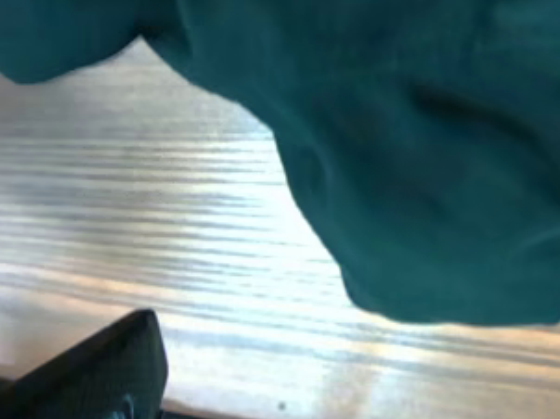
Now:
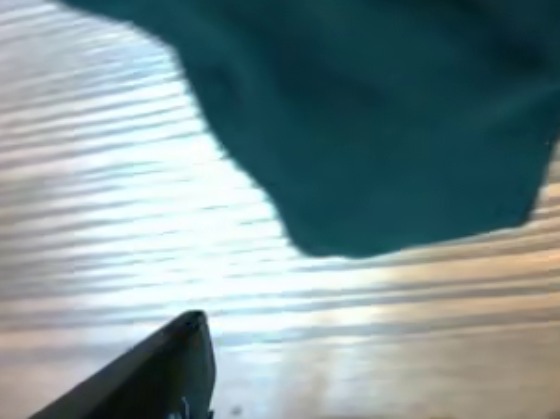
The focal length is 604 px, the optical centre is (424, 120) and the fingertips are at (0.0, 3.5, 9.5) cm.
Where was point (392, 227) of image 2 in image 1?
[436, 305]
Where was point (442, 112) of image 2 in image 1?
[494, 224]
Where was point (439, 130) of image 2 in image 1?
[490, 238]
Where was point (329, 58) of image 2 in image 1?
[401, 163]
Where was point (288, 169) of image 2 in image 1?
[354, 244]
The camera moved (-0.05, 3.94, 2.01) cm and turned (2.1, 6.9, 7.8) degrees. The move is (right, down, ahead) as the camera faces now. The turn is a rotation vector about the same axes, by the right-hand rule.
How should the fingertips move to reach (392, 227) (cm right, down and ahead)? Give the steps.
Same point in image 1: (436, 305)
Lens distortion: small
With the camera's turn undone = (436, 305) rotated by (-2.1, -6.9, -7.8) degrees = (390, 332)
Parallax in y = 332 - 227 = 105 px
Pixels from centre = 332 - 120 = 212 px
Depth = (focal length * move down - pixels from centre * move ahead) / parallax = (604 * 3.94 - 212 * 2.01) / 105 = (2379.76 - 426.12) / 105 = 1953.64 / 105 = 18.6 cm
Right of the camera = (x - centre x) * depth / focal length = (392 - 424) * 18.6 / 604 = -1.0 cm
Down from the camera = (y - centre y) * depth / focal length = (227 - 120) * 18.6 / 604 = 3.3 cm
From the fingertips = (right, down, depth) - fingertips = (-1.0, 3.3, 18.6) - (0.0, 3.5, 9.5) = (-1.0, -0.2, 9.1) cm
Between the fingers? no
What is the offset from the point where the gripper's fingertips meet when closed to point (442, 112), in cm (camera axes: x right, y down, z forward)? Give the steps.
Same point in image 1: (494, 224)
Lens distortion: small
With the camera's turn undone = (494, 224) rotated by (-2.1, -6.9, -7.8) degrees = (436, 240)
Parallax in y = 240 - 112 = 128 px
Pixels from centre = 240 - 120 = 120 px
Depth = (focal length * move down - pixels from centre * move ahead) / parallax = (604 * 3.94 - 120 * 2.01) / 128 = (2379.76 - 241.2) / 128 = 2138.56 / 128 = 16.7 cm
Right of the camera = (x - centre x) * depth / focal length = (442 - 424) * 16.7 / 604 = 0.5 cm
Down from the camera = (y - centre y) * depth / focal length = (112 - 120) * 16.7 / 604 = -0.2 cm
From the fingertips = (right, down, depth) - fingertips = (0.5, -0.2, 16.7) - (0.0, 3.5, 9.5) = (0.5, -3.7, 7.2) cm
Between the fingers? no
